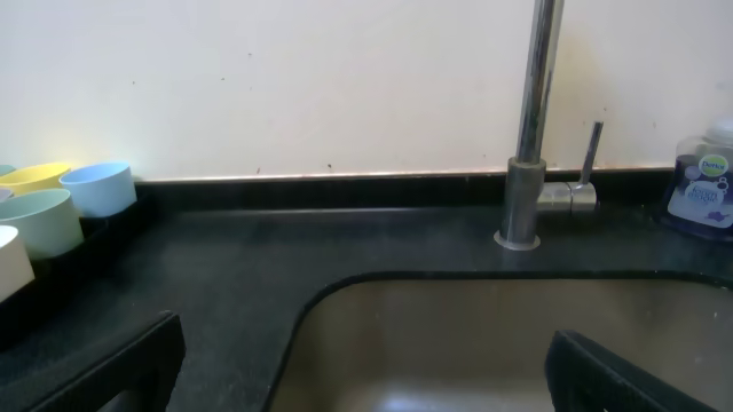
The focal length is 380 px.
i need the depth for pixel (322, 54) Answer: Pixel (322, 54) lies at roughly 44 cm from the camera.
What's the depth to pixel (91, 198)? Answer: Pixel (91, 198) has a depth from the camera of 45 cm.
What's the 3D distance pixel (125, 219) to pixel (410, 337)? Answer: distance from pixel (125, 219) to pixel (410, 337) is roughly 37 cm
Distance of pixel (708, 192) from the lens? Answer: Pixel (708, 192) appears at a camera distance of 38 cm.
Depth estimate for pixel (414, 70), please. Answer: From the lens, pixel (414, 70) is about 44 cm away.
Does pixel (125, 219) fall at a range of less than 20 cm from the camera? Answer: no
